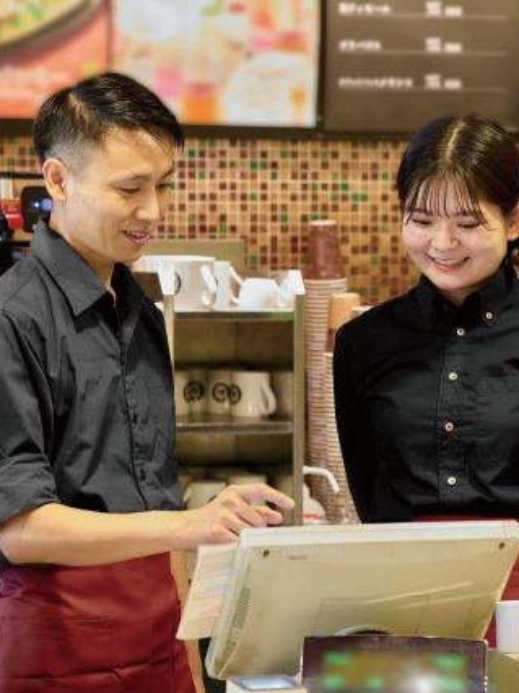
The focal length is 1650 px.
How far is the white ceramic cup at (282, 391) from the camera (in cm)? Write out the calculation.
Opposite edges: (282, 370), (284, 416)
True span ≈ 11.8 cm
Apparent span = sqrt((284 - 282)^2 + (416 - 370)^2) = 46 px
Distance = focal length * true span / apparent span = 1650 * 11.8 / 46 = 423.3 cm
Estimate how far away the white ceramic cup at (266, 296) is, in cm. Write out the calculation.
Opposite edges: (235, 299), (290, 298)
True span ≈ 13.8 cm
Apparent span = sqrt((290 - 235)^2 + (299 - 298)^2) = 55 px
Distance = focal length * true span / apparent span = 1650 * 13.8 / 55 = 414.0 cm
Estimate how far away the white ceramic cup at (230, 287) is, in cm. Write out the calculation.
Opposite edges: (227, 260), (229, 308)
True span ≈ 11.7 cm
Apparent span = sqrt((229 - 227)^2 + (308 - 260)^2) = 48 px
Distance = focal length * true span / apparent span = 1650 * 11.7 / 48 = 402.2 cm
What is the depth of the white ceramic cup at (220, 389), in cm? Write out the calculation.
Opposite edges: (219, 369), (218, 415)
True span ≈ 11.9 cm
Apparent span = sqrt((219 - 218)^2 + (415 - 369)^2) = 46 px
Distance = focal length * true span / apparent span = 1650 * 11.9 / 46 = 426.8 cm
